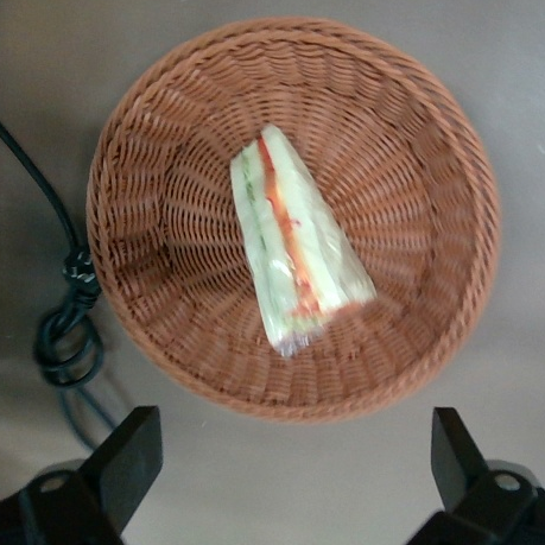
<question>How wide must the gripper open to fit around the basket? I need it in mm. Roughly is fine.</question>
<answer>Somewhere near 286 millimetres.</answer>
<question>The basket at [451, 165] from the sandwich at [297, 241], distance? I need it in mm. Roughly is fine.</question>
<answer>Roughly 121 millimetres in a straight line.</answer>
